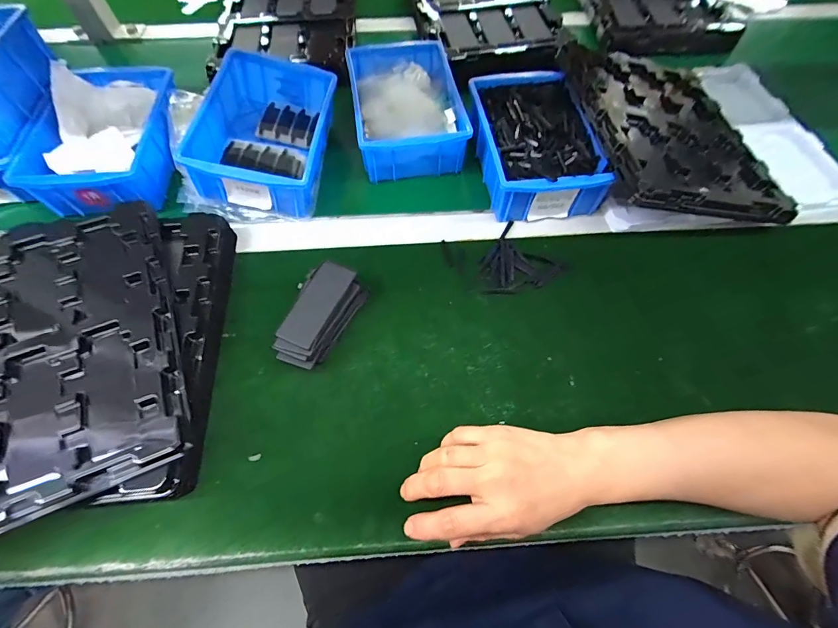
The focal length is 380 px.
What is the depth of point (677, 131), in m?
0.459
